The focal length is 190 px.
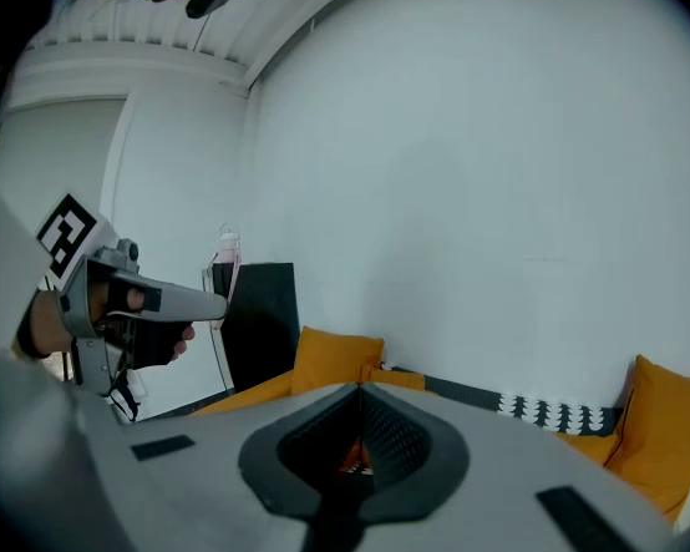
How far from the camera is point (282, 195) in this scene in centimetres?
98.6

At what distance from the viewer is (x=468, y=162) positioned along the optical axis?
1.287 feet

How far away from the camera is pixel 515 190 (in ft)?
1.068

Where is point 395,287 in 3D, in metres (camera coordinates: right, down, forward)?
(0.158, 0.035, 0.575)

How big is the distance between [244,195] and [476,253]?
1.513 meters

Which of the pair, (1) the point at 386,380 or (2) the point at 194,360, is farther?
(2) the point at 194,360

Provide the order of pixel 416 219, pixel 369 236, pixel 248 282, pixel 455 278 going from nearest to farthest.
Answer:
pixel 455 278 → pixel 416 219 → pixel 369 236 → pixel 248 282

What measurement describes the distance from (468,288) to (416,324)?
0.622 feet

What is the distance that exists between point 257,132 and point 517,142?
1646 mm

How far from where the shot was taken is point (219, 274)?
2.290 ft

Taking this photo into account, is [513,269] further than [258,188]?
No

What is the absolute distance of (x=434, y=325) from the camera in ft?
1.623

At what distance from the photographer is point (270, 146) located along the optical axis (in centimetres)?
107.9

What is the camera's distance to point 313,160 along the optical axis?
0.799 m

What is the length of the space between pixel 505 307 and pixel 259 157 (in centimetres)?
159.5

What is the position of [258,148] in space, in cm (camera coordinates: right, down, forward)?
(-65.1, -93.6, 120.7)

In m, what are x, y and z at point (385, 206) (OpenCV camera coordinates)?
(0.127, -0.225, 0.577)

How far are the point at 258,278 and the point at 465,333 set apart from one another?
2.692ft

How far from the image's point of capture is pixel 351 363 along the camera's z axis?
556mm

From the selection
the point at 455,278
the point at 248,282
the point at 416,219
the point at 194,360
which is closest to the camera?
the point at 455,278

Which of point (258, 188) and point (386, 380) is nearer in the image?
point (386, 380)

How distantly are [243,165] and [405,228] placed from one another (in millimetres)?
1411

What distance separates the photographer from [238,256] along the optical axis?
0.782 metres
